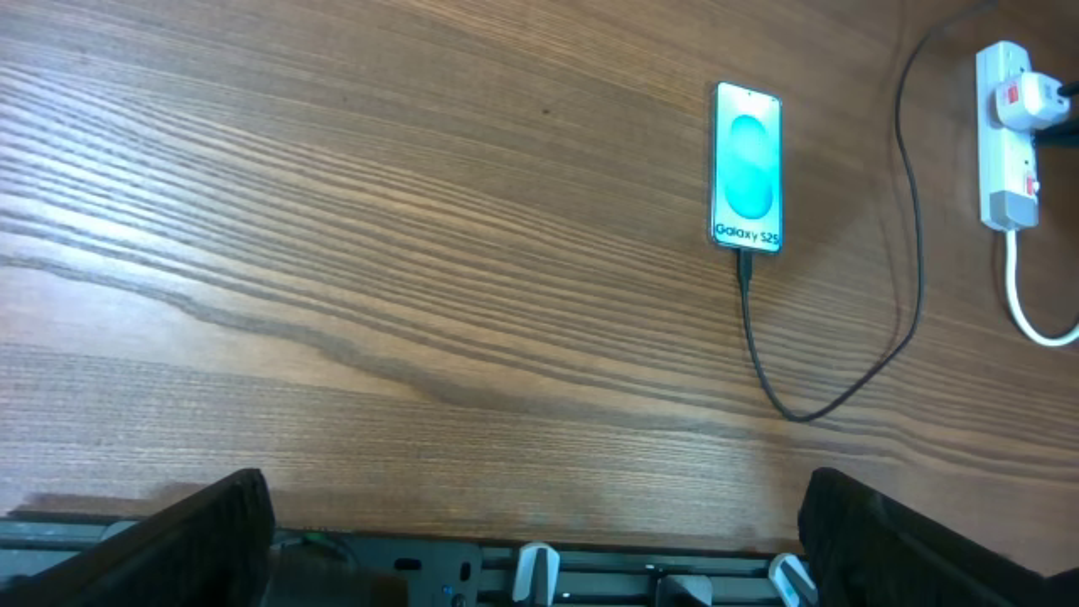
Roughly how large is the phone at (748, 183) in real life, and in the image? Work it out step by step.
Physical size ~ 14.2 cm
Opposite edges: (746, 248), (751, 89)
Size in the image = sqrt((751 - 746)**2 + (248 - 89)**2) = 159 px
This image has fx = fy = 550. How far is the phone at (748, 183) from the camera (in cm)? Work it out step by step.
Depth = focal length * physical size / size in the image = 550 * 14.2 / 159 = 49.1 cm
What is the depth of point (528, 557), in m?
0.34
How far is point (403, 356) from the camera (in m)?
0.36
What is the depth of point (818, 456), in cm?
46.0
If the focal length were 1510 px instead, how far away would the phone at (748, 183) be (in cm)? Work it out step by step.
Depth = focal length * physical size / size in the image = 1510 * 14.2 / 159 = 134.9 cm
